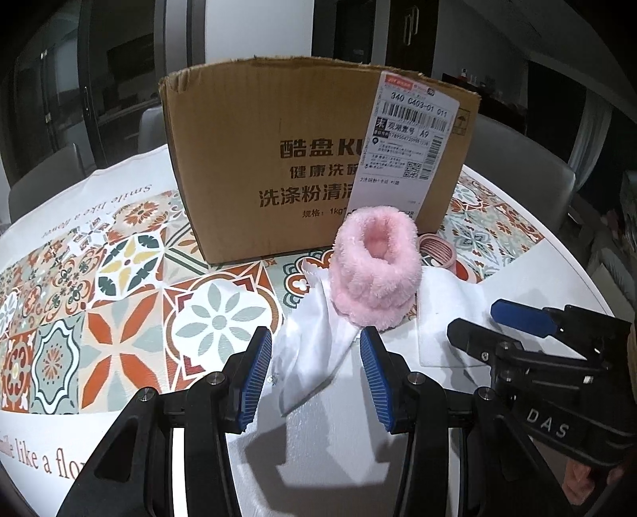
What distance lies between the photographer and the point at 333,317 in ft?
0.521

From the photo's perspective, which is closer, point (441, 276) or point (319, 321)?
point (319, 321)

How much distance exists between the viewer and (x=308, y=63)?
9.9cm

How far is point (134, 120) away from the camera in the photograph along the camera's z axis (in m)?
1.982

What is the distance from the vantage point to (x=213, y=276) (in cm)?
18.6

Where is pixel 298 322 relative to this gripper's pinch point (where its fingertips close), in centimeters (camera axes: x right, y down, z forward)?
(-0.9, -0.5, 0.6)

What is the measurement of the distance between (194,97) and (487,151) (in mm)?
590

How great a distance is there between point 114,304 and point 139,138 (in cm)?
55.3

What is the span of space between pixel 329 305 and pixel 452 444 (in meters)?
0.126

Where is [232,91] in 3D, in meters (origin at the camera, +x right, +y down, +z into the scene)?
(-0.045, -0.097, 0.101)

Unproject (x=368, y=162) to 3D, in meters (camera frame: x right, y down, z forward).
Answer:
(0.037, -0.076, 0.156)

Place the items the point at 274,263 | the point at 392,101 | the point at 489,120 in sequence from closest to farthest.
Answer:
the point at 392,101
the point at 274,263
the point at 489,120

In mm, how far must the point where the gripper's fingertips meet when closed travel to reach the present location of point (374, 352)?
42

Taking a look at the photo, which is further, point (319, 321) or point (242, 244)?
point (242, 244)

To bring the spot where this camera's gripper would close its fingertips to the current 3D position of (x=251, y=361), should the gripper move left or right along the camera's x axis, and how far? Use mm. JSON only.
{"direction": "left", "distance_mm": 25}

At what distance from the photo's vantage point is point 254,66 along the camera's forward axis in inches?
3.68

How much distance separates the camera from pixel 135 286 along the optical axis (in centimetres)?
17.3

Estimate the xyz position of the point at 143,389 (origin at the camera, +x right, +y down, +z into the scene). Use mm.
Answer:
(-63, 44, 66)

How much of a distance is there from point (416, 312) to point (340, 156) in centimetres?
12.3

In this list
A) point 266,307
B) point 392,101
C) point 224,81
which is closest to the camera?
point 224,81

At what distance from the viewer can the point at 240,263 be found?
0.647 ft

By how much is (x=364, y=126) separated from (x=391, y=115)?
0.022 m

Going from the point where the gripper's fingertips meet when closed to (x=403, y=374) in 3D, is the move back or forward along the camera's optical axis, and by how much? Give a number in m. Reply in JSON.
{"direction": "back", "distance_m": 0.048}

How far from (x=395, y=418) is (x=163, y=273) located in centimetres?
20.5

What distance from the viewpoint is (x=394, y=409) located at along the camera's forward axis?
6.8cm

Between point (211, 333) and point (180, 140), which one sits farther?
point (211, 333)

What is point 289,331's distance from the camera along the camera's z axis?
0.453 ft
